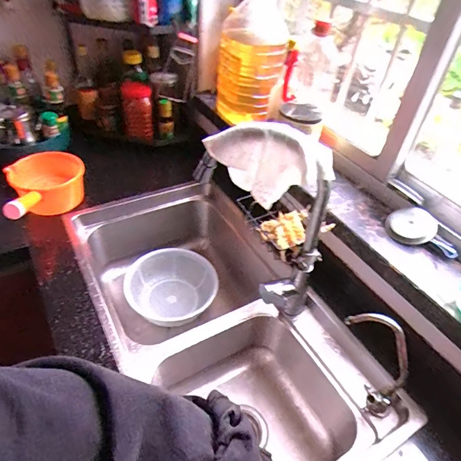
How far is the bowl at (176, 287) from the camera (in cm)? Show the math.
Endpoints: (122, 287), (219, 287)
True span ≈ 26.8 cm
Span in pixels = 219 - 122 = 97 px
Focal length ≈ 360 px
Depth = focal length × true span / span in pixels = 360 × 26.8 / 97 = 99.5 cm
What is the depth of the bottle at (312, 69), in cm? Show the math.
Endpoints: (324, 20), (304, 103)
True span ≈ 18.8 cm
Span in pixels = √((324 - 304)² + (103 - 20)²) = 85 px
Depth = focal length × true span / span in pixels = 360 × 18.8 / 85 = 79.6 cm
